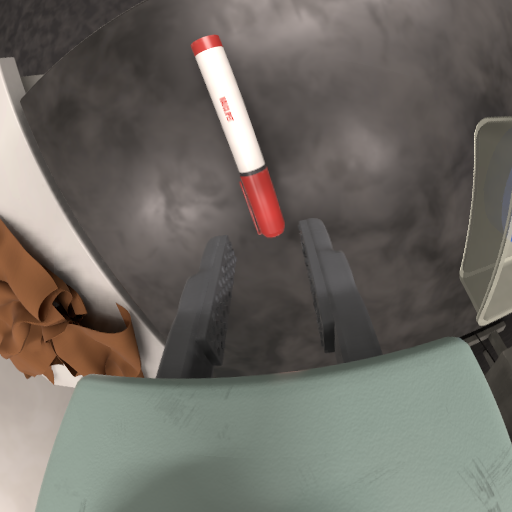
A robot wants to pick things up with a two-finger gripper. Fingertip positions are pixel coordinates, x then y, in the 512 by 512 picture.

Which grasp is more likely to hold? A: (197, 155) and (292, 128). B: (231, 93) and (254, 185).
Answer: A

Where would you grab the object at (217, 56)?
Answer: [[213, 148], [273, 130]]

